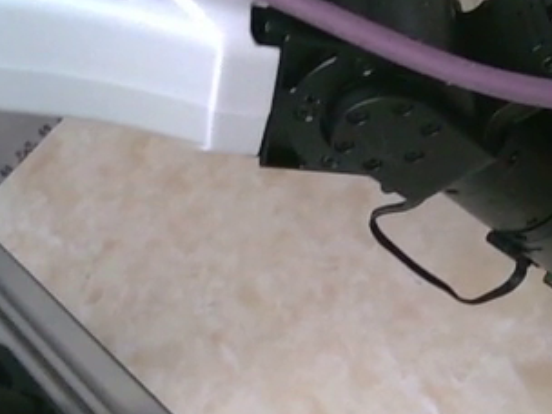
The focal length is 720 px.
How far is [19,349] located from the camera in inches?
24.24

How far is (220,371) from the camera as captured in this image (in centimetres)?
51.5

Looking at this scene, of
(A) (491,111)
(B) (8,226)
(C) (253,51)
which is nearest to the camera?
(C) (253,51)

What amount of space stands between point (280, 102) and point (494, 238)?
0.504 feet

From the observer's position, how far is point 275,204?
575 mm

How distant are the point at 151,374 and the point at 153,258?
103 mm

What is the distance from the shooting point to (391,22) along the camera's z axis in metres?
0.21

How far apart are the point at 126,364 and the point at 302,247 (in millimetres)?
161

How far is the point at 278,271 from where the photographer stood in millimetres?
538

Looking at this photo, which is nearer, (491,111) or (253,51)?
(253,51)

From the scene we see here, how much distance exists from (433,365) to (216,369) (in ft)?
0.52

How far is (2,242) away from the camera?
69.8 centimetres

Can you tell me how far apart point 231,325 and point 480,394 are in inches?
7.63

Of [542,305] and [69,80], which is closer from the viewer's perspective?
[69,80]

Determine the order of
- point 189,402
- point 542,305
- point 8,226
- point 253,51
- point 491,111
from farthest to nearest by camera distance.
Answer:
point 8,226
point 189,402
point 542,305
point 491,111
point 253,51

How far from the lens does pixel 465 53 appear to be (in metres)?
0.24

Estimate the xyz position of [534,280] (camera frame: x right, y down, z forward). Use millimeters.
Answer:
(167, 47, 443)

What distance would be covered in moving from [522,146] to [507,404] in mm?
228

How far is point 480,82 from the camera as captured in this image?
0.19 meters

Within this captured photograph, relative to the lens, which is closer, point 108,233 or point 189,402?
point 189,402

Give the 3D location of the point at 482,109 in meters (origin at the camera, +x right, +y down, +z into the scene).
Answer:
(0.065, -0.031, 0.221)

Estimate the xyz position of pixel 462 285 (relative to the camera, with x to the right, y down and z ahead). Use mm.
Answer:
(124, 53, 464)

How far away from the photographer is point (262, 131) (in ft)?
0.73
